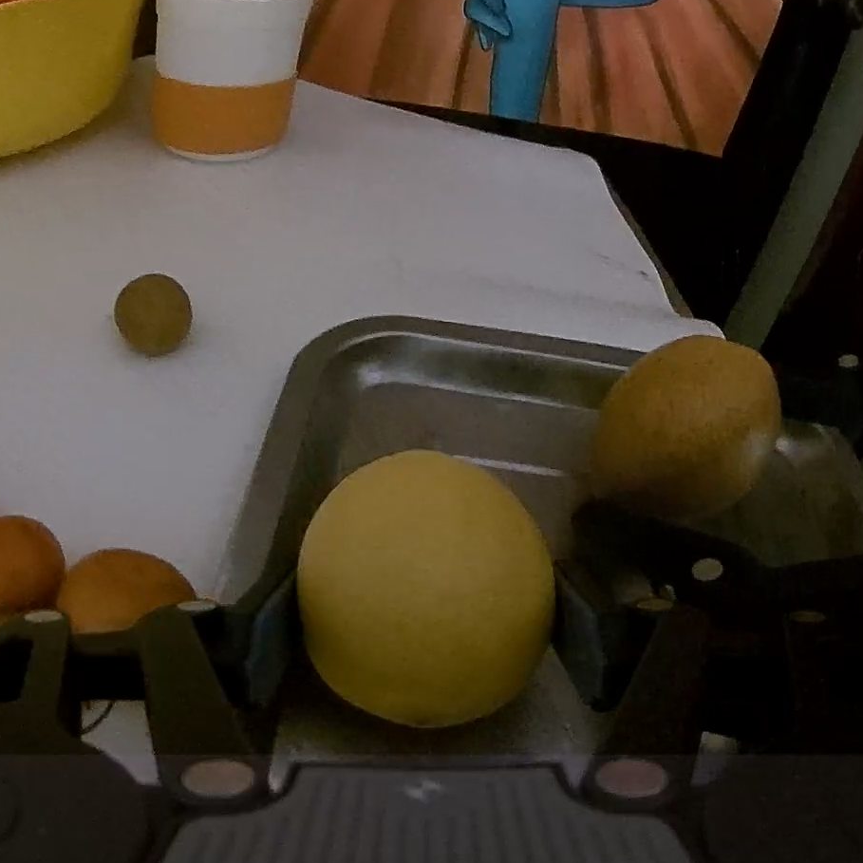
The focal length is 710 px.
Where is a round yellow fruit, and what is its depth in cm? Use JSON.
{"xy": [426, 586], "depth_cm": 12.4}
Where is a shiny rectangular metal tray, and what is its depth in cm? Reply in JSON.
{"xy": [511, 402], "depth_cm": 24.6}
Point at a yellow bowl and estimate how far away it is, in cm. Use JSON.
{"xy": [4, 81], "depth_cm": 26.3}
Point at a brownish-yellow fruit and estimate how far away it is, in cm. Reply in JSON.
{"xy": [690, 427], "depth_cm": 17.9}
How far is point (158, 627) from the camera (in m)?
0.096
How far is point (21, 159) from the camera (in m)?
0.320
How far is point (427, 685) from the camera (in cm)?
12.3
